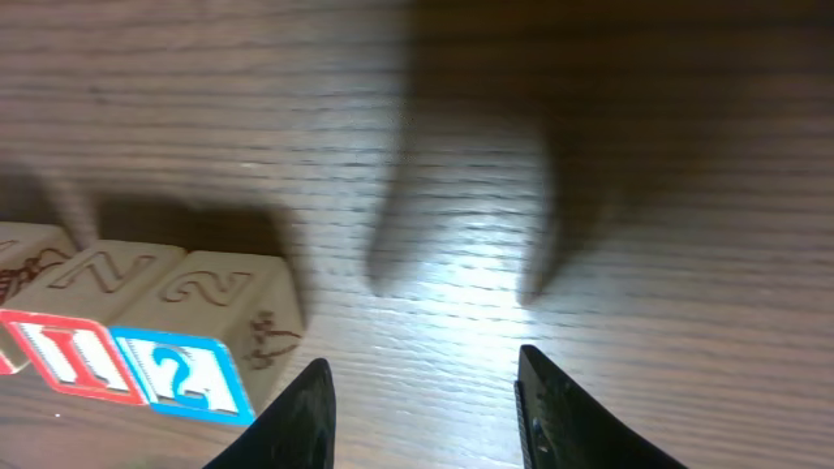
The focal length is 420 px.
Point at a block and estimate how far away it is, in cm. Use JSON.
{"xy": [56, 318], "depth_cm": 9.3}
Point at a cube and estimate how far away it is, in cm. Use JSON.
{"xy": [35, 245], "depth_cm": 11.4}
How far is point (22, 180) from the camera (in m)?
0.114
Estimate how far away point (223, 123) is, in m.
0.093
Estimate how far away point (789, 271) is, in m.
0.085
